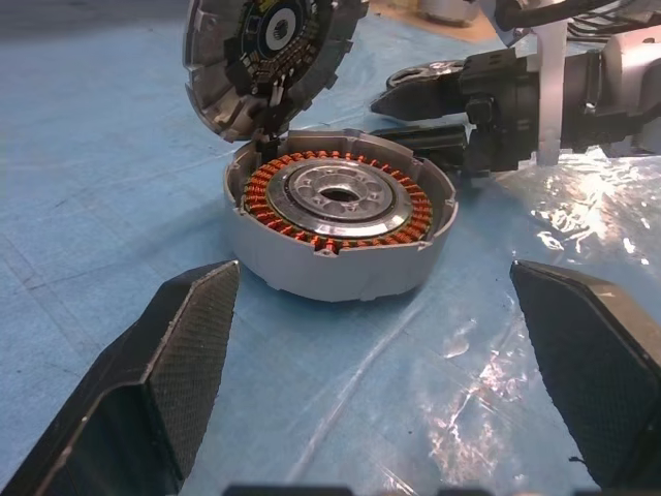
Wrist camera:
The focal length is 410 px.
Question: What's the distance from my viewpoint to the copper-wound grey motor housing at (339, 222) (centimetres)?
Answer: 14.8 centimetres

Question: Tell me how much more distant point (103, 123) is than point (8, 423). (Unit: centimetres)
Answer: 13.6 centimetres

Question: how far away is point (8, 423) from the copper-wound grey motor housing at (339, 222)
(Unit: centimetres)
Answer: 11.3 centimetres

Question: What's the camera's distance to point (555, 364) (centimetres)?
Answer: 8.2 centimetres

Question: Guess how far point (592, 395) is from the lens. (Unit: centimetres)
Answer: 7.1 centimetres

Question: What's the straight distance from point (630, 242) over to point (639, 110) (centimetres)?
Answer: 6.8 centimetres

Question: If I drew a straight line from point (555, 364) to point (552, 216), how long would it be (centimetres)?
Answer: 16.0 centimetres

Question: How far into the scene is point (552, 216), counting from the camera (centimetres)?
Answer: 21.9 centimetres

